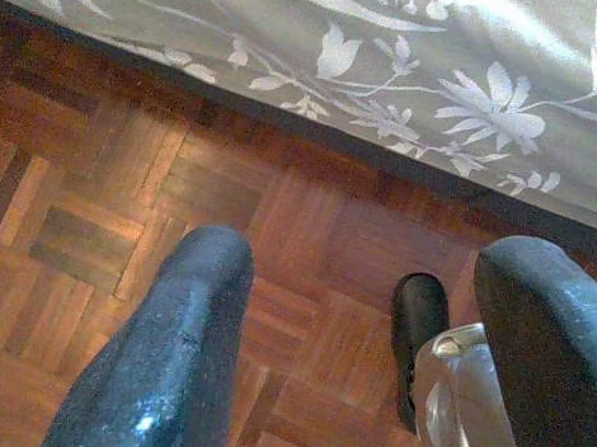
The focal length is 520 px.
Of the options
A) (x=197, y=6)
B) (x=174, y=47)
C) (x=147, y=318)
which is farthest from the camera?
(x=174, y=47)

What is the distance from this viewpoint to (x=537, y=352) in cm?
7.6

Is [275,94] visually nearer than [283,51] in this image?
No

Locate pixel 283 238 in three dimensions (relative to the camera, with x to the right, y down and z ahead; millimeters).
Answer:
(-22, 20, 686)

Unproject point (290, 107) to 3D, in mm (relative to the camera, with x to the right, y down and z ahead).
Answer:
(-9, -111, 495)

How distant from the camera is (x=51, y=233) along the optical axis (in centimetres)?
70.7

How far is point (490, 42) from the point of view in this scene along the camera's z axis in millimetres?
289

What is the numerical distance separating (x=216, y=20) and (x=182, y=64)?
0.409 feet

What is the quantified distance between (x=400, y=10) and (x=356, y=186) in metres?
0.40

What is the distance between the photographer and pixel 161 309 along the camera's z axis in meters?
0.07

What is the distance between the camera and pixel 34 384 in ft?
2.29

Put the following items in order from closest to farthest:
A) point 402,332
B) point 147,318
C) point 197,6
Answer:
point 147,318 → point 197,6 → point 402,332

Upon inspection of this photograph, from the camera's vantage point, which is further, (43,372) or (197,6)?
(43,372)

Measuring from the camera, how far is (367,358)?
67.4 centimetres

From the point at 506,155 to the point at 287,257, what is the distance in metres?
0.36

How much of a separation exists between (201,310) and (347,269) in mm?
617

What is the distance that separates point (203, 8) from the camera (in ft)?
1.19

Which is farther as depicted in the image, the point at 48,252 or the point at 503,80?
the point at 48,252

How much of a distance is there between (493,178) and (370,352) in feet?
1.04

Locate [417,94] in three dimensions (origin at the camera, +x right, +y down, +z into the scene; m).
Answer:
(0.084, -0.092, 0.363)

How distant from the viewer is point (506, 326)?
0.09 m

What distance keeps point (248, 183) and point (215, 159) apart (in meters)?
0.06

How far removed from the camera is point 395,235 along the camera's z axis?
67.8 cm
